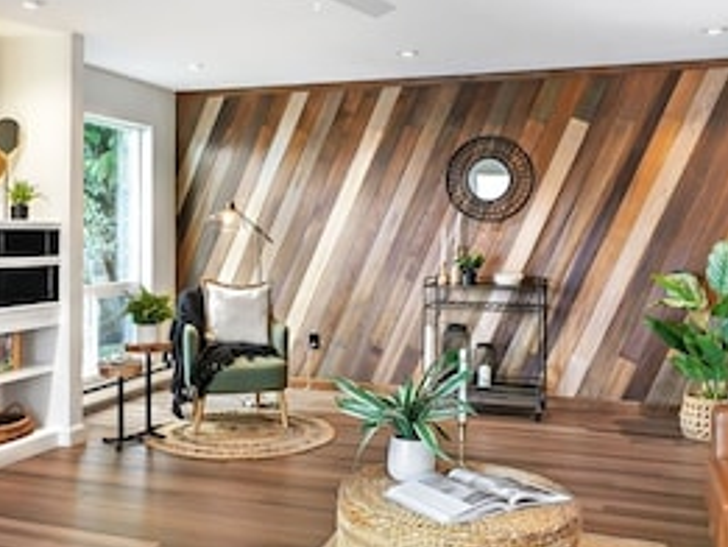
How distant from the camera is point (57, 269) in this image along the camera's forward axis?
4976 millimetres

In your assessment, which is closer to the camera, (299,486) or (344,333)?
(299,486)

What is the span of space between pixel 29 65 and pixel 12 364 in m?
1.88

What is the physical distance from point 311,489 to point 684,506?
1.80m

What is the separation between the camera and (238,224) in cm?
736

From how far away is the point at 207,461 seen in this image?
15.4ft

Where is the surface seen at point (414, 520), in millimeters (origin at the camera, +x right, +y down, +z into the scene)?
(141, 727, 2497)

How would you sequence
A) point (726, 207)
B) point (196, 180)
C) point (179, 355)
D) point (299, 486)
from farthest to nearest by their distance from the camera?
1. point (196, 180)
2. point (726, 207)
3. point (179, 355)
4. point (299, 486)

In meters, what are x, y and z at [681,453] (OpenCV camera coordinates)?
(1.88, 1.07, 5.18)

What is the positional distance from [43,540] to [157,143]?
14.5 feet

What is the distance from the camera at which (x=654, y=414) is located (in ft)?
20.5

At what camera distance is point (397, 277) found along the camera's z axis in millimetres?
7024

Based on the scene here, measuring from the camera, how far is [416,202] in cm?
697

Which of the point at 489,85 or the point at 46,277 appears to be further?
the point at 489,85

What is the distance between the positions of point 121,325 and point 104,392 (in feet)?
1.99

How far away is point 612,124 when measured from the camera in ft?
21.5

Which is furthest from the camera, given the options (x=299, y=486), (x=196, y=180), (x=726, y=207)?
(x=196, y=180)

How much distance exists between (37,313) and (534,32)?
347 centimetres

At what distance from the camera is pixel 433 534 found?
7.99ft

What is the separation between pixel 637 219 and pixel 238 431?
3.38 metres

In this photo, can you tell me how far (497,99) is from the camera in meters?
6.78

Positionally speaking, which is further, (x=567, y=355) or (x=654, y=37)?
(x=567, y=355)

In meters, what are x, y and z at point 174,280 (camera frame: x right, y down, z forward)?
(-1.73, 0.06, 7.52)
